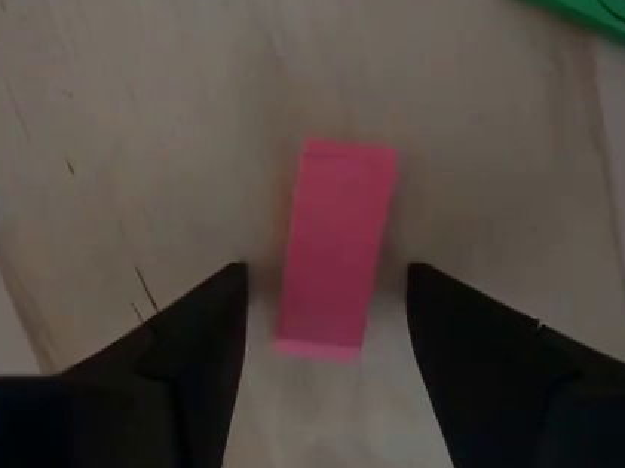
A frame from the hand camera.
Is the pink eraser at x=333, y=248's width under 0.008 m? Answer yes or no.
No.

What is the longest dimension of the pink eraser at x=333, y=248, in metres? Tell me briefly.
0.048 m.

